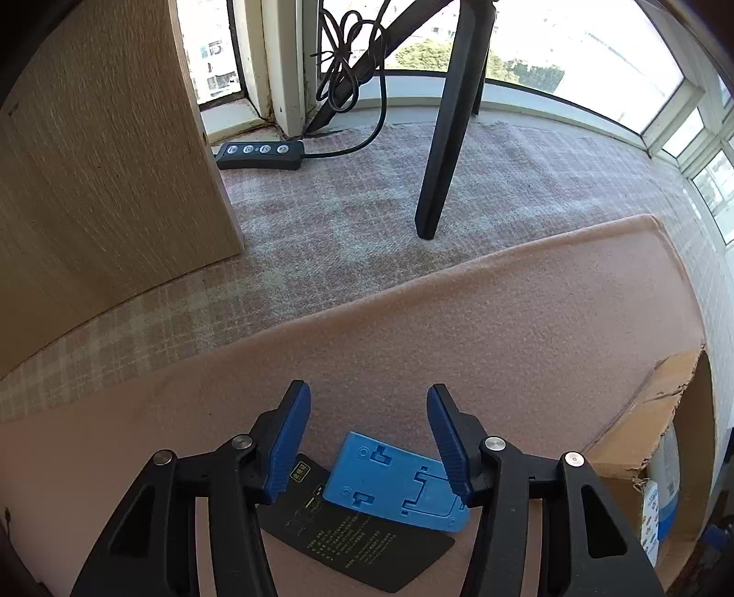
Determine whether the point at 203,492 or the point at 316,346 is closer to the camera.
When the point at 203,492 and the point at 316,346 are compared by distance to the camera, the closer is the point at 203,492.
What's the range from the camera to the point at 179,397? A rough figure will do.
The point at 179,397 has a depth from the camera of 124 mm.
Measure the point at 316,346 to the point at 189,250, straight line. A rough figure will do.
The distance from the point at 316,346 to the point at 189,250 is 91 mm.
Work out how far the point at 150,449 is from the point at 424,476. A rough figure will do.
From the point at 150,449 to the point at 424,476 it is 153 mm.
